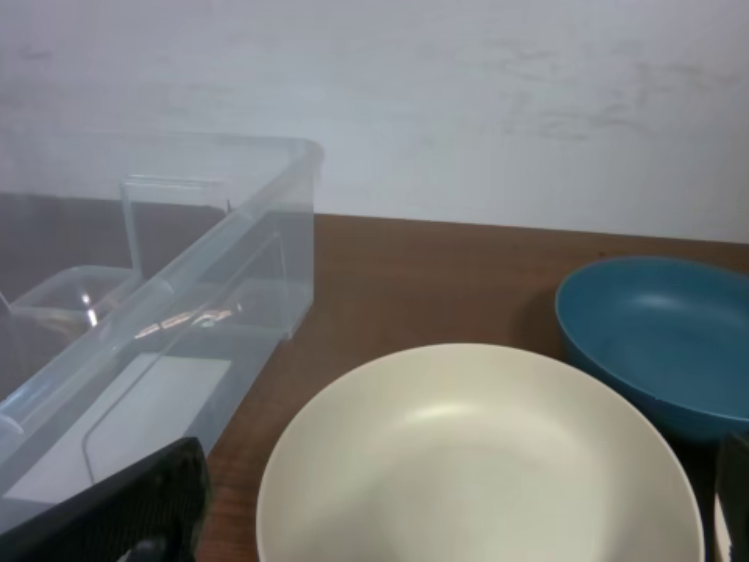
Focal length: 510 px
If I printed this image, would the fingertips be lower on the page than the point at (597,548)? no
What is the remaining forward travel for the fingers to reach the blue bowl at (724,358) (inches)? 10.7 in
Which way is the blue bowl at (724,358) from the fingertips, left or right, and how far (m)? right 0.218 m
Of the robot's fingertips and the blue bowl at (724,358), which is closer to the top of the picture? the blue bowl at (724,358)
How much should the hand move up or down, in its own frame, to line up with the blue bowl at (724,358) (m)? down 0.155 m
